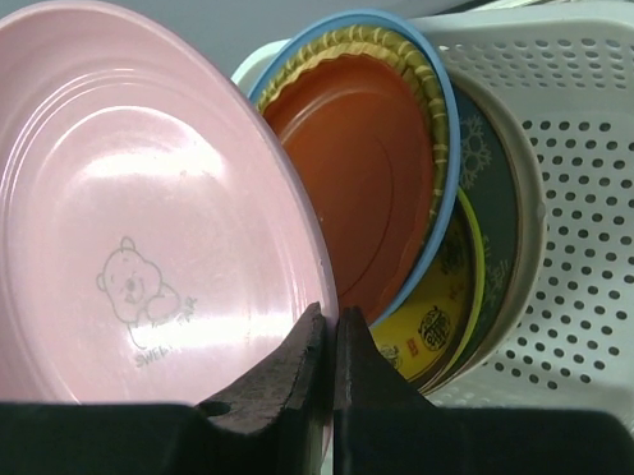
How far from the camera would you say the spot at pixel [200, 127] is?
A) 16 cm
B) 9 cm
A) 16 cm
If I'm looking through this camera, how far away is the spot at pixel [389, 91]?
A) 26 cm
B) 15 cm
A) 26 cm
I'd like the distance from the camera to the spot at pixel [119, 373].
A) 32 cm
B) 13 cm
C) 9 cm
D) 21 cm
D) 21 cm
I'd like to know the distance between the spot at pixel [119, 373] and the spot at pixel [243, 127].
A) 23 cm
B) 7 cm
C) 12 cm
C) 12 cm
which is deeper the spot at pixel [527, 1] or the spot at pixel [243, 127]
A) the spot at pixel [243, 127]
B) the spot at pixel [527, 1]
B) the spot at pixel [527, 1]
